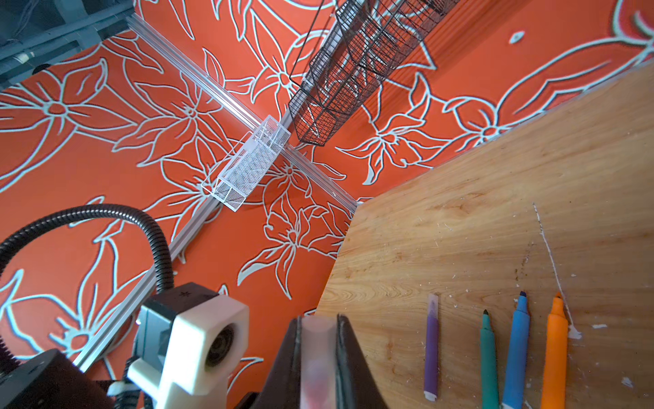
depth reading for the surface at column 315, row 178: 88.2 cm
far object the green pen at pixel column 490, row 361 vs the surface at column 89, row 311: the surface at column 89, row 311
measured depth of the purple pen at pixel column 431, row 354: 32.5 cm
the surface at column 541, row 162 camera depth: 36.7 cm
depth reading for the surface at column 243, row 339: 12.4 cm
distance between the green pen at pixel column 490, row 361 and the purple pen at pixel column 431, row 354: 7.7 cm
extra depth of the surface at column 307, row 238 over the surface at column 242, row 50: 16.2 cm
